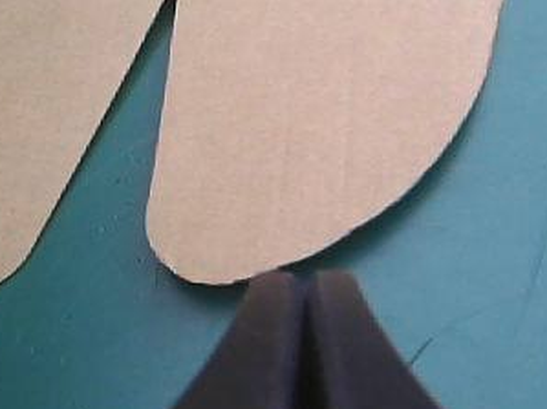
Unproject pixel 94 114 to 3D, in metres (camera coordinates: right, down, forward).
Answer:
(-0.050, -0.025, 0.251)

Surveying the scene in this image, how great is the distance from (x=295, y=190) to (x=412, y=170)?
0.103ft

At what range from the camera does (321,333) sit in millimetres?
102

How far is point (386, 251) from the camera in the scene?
0.761 feet

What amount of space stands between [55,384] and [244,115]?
0.273 ft

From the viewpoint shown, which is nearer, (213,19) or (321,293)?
(321,293)

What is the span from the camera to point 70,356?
232 mm

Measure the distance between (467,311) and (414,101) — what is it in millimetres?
58

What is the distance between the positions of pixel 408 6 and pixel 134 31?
0.261 ft

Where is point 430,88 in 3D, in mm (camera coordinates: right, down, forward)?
(43, -32, 246)

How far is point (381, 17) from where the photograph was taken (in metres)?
0.254

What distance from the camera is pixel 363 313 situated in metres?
0.107

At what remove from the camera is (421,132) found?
0.242 meters

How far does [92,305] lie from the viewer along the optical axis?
23.5cm

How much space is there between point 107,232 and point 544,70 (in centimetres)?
12.6

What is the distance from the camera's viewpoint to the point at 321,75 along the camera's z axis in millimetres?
249

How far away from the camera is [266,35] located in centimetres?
25.5

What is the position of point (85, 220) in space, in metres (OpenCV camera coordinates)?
(-0.050, 0.004, 0.243)
